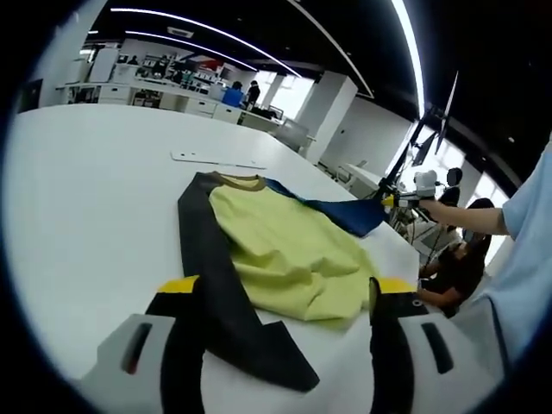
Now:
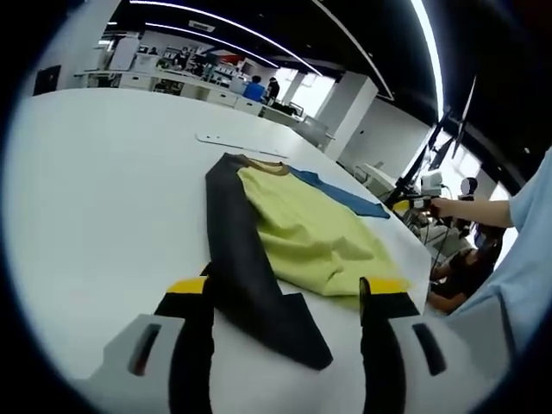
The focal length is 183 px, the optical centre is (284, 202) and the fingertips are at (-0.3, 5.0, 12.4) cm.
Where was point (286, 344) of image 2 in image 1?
[269, 372]
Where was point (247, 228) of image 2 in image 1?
[221, 256]
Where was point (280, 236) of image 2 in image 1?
[256, 265]
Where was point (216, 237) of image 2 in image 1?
[191, 266]
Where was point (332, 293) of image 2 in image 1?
[314, 317]
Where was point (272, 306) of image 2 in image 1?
[252, 335]
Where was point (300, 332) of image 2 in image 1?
[283, 358]
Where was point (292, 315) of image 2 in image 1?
[274, 342]
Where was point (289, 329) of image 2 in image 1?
[271, 357]
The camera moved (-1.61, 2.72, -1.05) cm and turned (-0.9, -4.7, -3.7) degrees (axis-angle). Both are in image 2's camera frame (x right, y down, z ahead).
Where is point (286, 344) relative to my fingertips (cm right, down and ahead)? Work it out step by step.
Match in image 1: (269, 372)
Lens distortion: too large to triangulate
Depth ≈ 11.8 cm
Right of the camera ≈ 0.2 cm
Down from the camera ≈ 11.9 cm
From the fingertips = (right, down, depth) - fingertips = (0.2, 11.9, 11.8) - (-0.3, 5.0, 12.4) = (0.5, 6.9, -0.6) cm
If I closed now, would that point be between the fingertips? no
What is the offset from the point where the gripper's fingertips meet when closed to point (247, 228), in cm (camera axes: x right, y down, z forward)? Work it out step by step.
Match in image 1: (221, 256)
Lens distortion: too large to triangulate
Depth ≈ 19.5 cm
Right of the camera ≈ -4.1 cm
Down from the camera ≈ 2.8 cm
From the fingertips = (right, down, depth) - fingertips = (-4.1, 2.8, 19.5) - (-0.3, 5.0, 12.4) = (-3.8, -2.2, 7.1) cm
If I closed now, would that point be between the fingertips? no
